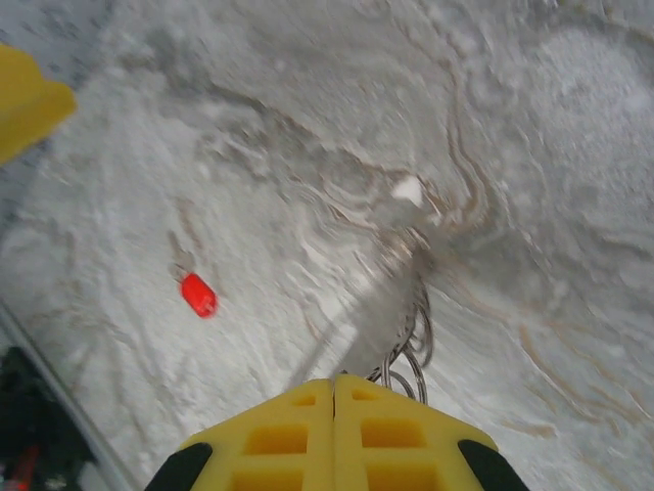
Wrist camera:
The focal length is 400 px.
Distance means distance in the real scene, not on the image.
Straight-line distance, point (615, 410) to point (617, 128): 141 mm.
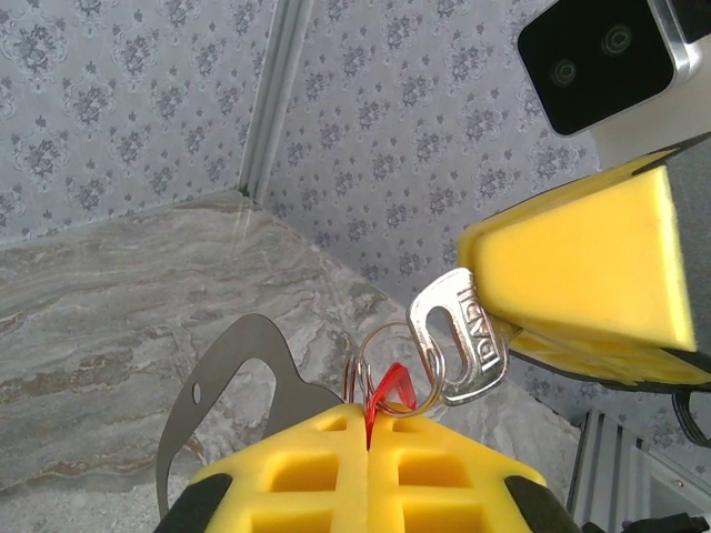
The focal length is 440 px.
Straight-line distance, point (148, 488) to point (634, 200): 428 mm.
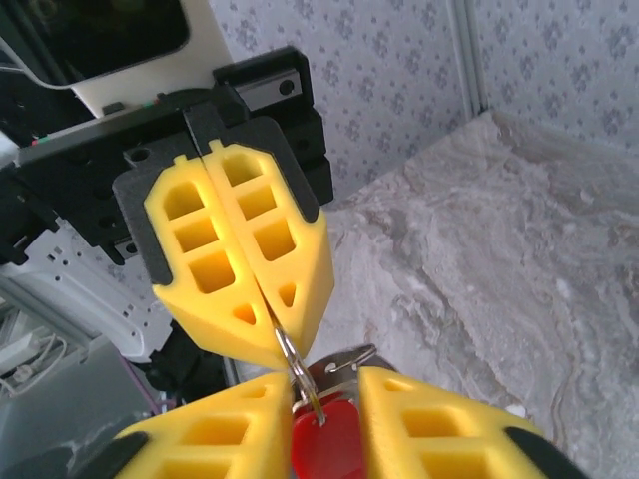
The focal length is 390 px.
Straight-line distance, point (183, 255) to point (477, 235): 592 mm.
